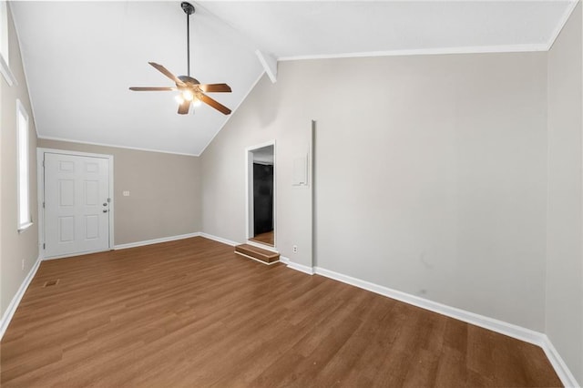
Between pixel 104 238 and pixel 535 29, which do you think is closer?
pixel 535 29

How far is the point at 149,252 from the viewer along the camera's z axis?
4.38m

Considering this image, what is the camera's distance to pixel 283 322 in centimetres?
206

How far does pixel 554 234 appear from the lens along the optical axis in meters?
1.65

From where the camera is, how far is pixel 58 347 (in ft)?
5.61

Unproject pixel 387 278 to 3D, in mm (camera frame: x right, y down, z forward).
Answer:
(1165, 1022, 2576)

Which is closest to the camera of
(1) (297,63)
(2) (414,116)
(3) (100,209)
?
(2) (414,116)

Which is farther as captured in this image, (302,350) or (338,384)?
(302,350)

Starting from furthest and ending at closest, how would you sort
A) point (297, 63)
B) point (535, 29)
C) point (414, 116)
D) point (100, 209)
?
point (100, 209) → point (297, 63) → point (414, 116) → point (535, 29)

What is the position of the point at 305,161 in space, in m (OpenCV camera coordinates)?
(0.22, -0.50, 3.29)

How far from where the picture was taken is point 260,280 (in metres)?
3.02

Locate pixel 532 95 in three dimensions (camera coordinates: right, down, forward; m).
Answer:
(2.04, -0.84, 1.80)

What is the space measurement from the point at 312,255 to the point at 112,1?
3.98 meters

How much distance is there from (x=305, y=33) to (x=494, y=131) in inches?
88.6

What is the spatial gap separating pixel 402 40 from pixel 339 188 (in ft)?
5.83

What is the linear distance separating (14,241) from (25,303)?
702mm

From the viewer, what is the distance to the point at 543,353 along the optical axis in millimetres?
1683

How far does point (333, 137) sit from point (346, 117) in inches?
12.6

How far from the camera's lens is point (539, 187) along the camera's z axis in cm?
178

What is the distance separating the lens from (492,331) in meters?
1.94

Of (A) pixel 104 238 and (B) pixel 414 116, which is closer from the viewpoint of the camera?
(B) pixel 414 116

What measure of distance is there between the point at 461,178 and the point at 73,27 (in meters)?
4.69

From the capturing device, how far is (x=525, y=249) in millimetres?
1837
